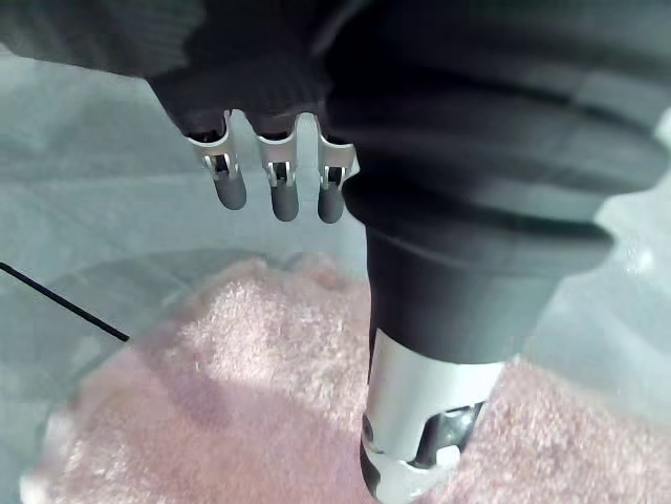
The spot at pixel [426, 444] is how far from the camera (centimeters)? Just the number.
6.9
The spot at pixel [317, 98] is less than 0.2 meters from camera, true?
Yes
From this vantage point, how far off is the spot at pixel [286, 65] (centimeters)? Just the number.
6.9
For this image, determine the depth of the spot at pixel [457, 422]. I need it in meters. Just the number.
0.064
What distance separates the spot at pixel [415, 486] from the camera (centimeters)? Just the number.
8.0
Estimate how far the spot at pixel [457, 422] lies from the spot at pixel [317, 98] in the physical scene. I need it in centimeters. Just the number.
7.7
